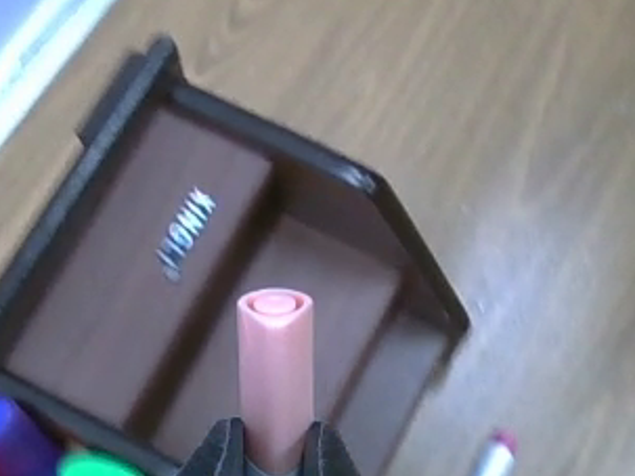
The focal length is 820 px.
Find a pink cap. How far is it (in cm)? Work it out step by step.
Pixel: (273, 361)
Opposite edges: (274, 290), (278, 472)
Size in pixels = √((278 − 274)² + (472 − 290)²) = 182 px
Real size ≈ 3.1 cm
Depth = focal length × real size ÷ size in pixels = 820 × 3.1 ÷ 182 = 14.0 cm
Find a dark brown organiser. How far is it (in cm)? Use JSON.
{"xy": [267, 246], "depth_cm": 28.5}
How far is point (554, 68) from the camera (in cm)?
40.2
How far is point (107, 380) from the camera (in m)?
0.23
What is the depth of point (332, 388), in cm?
27.4
